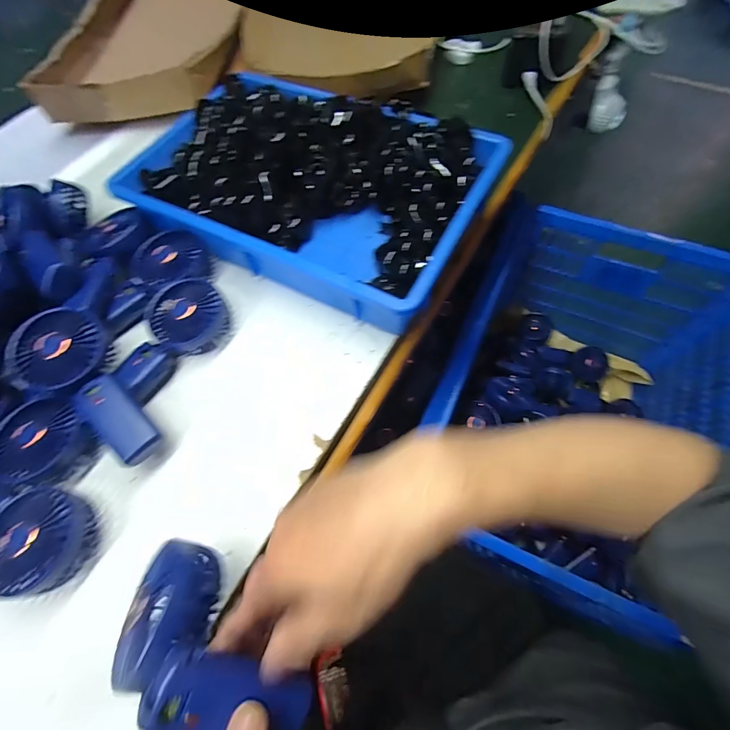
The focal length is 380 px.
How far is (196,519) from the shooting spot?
392 mm

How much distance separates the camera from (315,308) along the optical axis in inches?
18.51

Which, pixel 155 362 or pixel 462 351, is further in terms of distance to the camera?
pixel 462 351

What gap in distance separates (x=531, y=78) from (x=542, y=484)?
741mm

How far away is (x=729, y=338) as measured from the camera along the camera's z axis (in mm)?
731

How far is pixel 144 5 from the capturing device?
82.8 centimetres

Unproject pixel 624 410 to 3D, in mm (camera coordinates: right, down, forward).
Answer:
(623, 109, 913)

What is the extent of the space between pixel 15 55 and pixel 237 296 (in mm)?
1245

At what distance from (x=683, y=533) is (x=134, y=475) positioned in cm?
44.4

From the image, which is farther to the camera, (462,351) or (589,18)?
(589,18)

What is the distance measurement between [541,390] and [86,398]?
881mm

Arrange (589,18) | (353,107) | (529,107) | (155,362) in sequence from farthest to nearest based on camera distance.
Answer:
(589,18) > (529,107) > (353,107) > (155,362)

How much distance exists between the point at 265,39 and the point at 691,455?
3.112ft

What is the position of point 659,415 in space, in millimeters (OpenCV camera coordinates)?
(650, 111, 841)

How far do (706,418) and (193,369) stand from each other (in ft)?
2.867

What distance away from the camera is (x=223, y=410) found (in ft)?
1.393

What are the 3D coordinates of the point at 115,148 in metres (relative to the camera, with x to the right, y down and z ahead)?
(-0.450, -0.390, 0.686)

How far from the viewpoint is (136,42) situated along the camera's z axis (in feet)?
2.722

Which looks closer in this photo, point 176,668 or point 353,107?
point 176,668

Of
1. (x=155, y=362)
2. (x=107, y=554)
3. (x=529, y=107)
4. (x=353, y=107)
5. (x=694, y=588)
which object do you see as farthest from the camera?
(x=529, y=107)

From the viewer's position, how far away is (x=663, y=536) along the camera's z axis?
220 mm

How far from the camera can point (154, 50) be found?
33.46 inches

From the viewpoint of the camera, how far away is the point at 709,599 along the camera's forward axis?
0.188 m
